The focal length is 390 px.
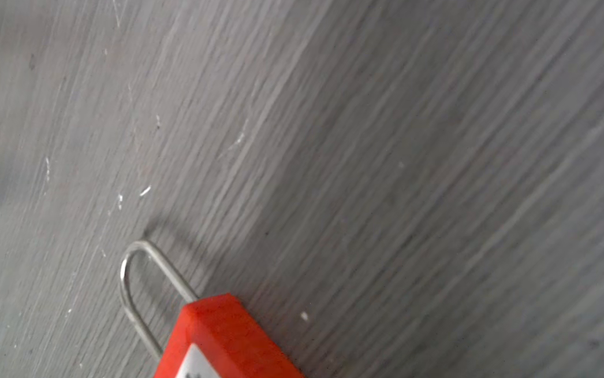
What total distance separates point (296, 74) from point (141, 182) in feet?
0.255

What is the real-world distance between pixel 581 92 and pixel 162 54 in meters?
0.126

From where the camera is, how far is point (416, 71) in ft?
0.304

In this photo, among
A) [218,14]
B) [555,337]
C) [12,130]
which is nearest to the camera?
[555,337]

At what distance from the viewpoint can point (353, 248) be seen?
100 mm

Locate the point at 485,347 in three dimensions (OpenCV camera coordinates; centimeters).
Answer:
(3.7, 3.1, 8.3)

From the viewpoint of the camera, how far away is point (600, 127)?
0.075m

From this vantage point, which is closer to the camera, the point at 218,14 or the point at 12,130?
the point at 218,14

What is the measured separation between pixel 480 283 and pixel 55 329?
20.0 cm

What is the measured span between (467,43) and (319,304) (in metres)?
0.067

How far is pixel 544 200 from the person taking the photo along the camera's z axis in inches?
3.12

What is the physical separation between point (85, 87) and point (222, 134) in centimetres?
9.4

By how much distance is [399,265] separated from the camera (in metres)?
0.093

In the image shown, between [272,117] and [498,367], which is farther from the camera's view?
[272,117]

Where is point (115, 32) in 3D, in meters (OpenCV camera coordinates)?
(-0.080, -0.063, 0.160)

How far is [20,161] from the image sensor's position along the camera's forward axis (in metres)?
0.213

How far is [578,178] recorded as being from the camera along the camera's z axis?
77mm

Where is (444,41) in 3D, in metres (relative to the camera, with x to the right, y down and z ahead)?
(0.030, -0.030, 0.090)

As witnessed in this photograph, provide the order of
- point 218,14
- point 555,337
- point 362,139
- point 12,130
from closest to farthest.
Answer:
point 555,337
point 362,139
point 218,14
point 12,130

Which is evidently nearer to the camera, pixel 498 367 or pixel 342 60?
pixel 498 367

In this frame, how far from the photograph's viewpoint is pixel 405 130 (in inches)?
3.68

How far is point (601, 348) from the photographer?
0.074 meters

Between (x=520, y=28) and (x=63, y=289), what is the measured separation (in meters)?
0.206
